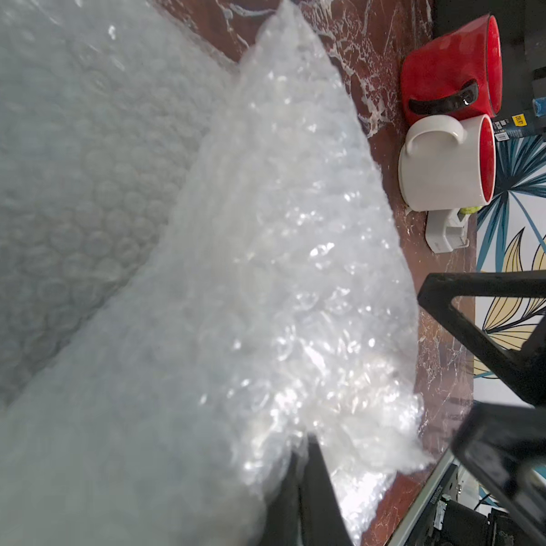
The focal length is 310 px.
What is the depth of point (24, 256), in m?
0.109
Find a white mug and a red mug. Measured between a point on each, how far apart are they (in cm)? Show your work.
White mug: at (448, 150), depth ≈ 30.0 cm
Red mug: at (451, 73), depth ≈ 29.7 cm
Difference in the image plane ≈ 7.0 cm
Depth difference = 30.0 - 29.7 = 0.3 cm
Total distance = sqrt(difference in the image plane^2 + depth difference^2) = sqrt(7.0^2 + 0.3^2) = 7.0 cm
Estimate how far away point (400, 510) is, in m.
0.377
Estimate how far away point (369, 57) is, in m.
0.290
